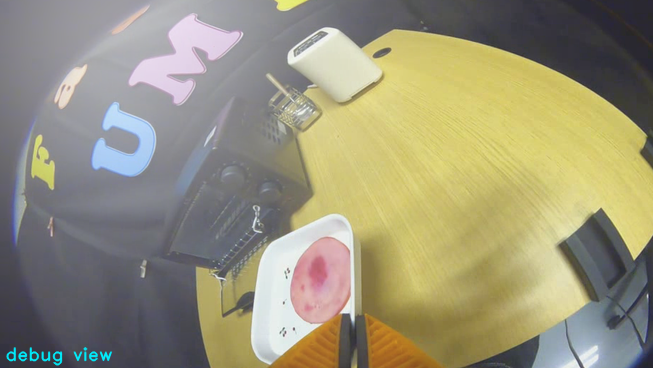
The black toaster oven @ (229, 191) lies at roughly thirteen inches from the camera.
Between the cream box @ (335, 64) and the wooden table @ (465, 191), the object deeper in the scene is the cream box.
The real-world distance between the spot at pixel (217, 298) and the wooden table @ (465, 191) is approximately twenty-six inches.
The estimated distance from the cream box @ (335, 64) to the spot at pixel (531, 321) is twenty inches.
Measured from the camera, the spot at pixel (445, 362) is six inches away.
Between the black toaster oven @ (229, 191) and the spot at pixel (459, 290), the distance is thirteen inches.
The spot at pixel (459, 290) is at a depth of seven inches.
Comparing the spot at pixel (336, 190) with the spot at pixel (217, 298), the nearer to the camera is the spot at pixel (336, 190).
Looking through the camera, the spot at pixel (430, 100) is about thirteen inches away.
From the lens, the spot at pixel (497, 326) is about five inches away.
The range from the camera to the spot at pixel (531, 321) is four inches.
